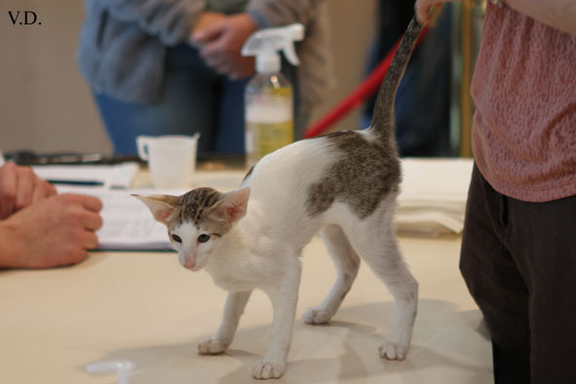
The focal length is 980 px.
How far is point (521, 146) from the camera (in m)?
1.176
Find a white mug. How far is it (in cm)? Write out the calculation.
Pixel: (170, 159)
Edge pixels: (137, 136), (192, 176)
Size in pixels = √((192 - 137)² + (176 - 136)²) = 68 px
Actual size ≈ 12.0 cm
Distance from the camera = focal length × actual size / size in pixels = 980 × 12.0 / 68 = 172.9 cm
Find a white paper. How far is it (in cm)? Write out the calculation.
Pixel: (127, 219)
Edge pixels: (58, 187), (172, 248)
Size in pixels = √((172 - 58)² + (248 - 187)²) = 129 px
Actual size ≈ 20.7 cm
Distance from the camera = focal length × actual size / size in pixels = 980 × 20.7 / 129 = 157.3 cm
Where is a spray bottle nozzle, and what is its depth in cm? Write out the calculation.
Pixel: (273, 46)
Edge pixels: (243, 55), (303, 32)
Size in pixels = √((303 - 243)² + (55 - 32)²) = 64 px
Actual size ≈ 11.2 cm
Distance from the camera = focal length × actual size / size in pixels = 980 × 11.2 / 64 = 171.5 cm
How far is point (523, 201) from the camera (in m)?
1.180
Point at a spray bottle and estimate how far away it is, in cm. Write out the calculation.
Pixel: (270, 92)
Edge pixels: (252, 165), (277, 27)
Size in pixels = √((277 - 252)² + (165 - 27)²) = 140 px
Actual size ≈ 24.6 cm
Distance from the camera = focal length × actual size / size in pixels = 980 × 24.6 / 140 = 172.2 cm
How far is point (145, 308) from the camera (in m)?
1.348
